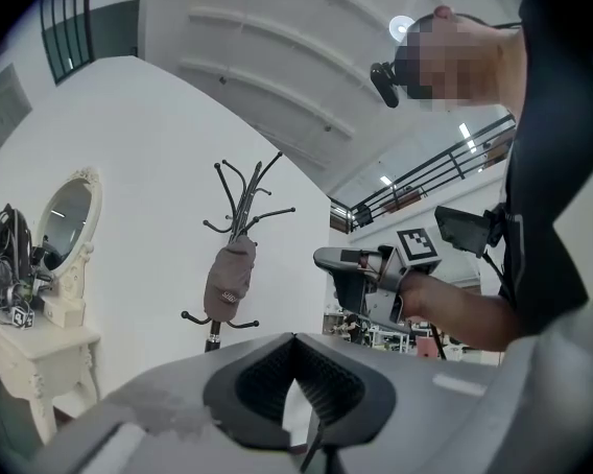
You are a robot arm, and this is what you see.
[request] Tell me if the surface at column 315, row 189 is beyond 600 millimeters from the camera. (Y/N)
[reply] Y
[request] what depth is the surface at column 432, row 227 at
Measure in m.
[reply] Somewhere near 1.958 meters.
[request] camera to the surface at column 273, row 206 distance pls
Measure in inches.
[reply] It's roughly 41.5 inches from the lens.
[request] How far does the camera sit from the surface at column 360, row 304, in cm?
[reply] Depth: 24.9 centimeters.
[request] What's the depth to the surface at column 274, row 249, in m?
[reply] Roughly 0.942 meters.
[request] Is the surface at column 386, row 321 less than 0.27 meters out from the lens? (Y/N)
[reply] Y
